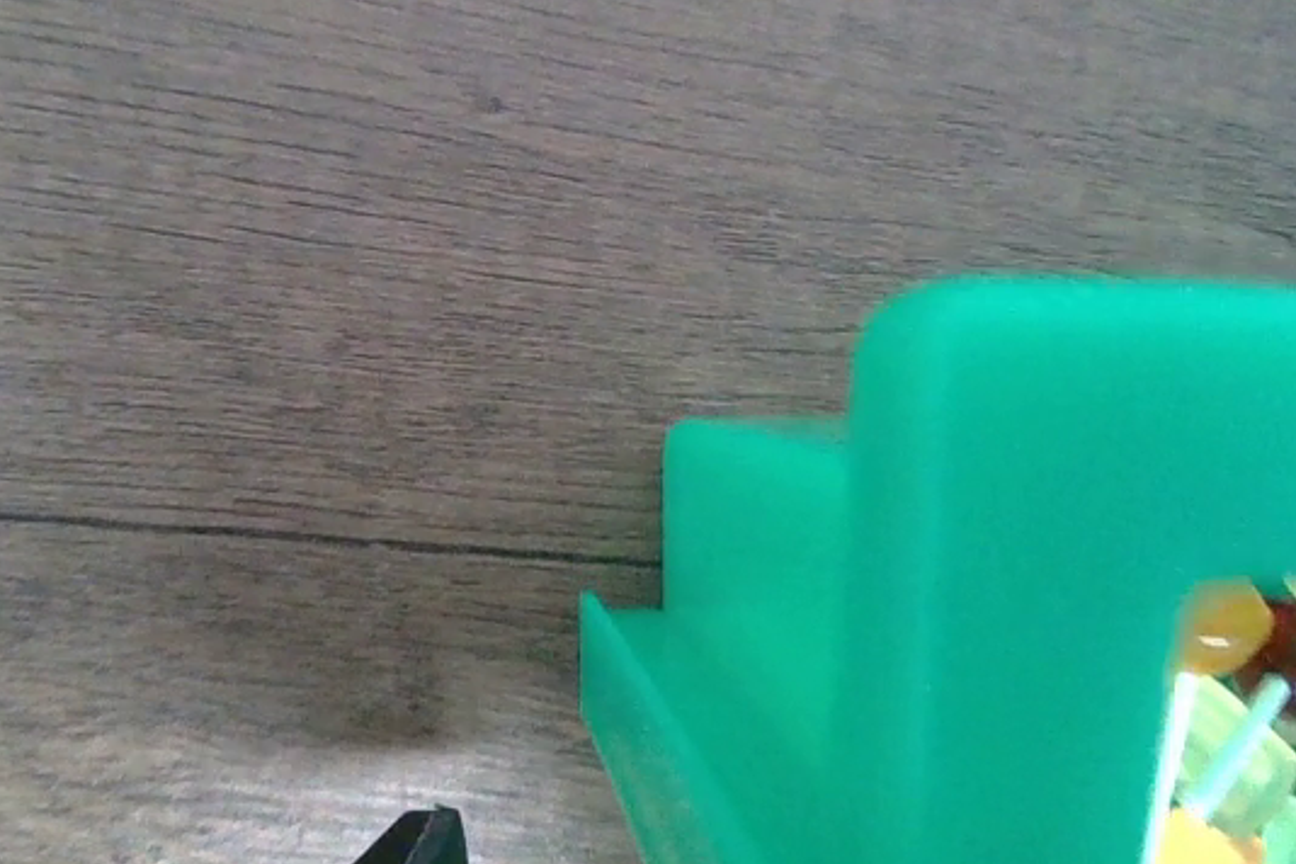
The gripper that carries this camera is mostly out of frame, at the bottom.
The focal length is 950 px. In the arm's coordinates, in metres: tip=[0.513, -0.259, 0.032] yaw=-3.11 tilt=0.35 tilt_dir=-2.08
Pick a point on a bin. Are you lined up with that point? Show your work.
Bin: at (1001, 654)
Spot straight below the gripper: (597, 785)
Error right in the image ≈ 0.010 m
Error up in the image ≈ 0.034 m
Image right, in the arm's axes = (cos(yaw), sin(yaw)) = (cos(-3.11), sin(-3.11)) = (-1.000, -0.032)
Image up, in the arm's axes = (-sin(yaw), cos(yaw)) = (0.032, -1.000)
Move = error right × image right + error up × image up = 0.010 × (-1.000, -0.032) + 0.034 × (0.032, -1.000) = (-0.009, -0.034) m
Target = tip + move = (0.513, -0.259) + (-0.009, -0.034) = (0.504, -0.293) m
Distance to move = √((-0.009)² + (-0.034)²) = 0.035 m
Lined up (within 0.02 m)? 0.035 ≥ 0.02, so no
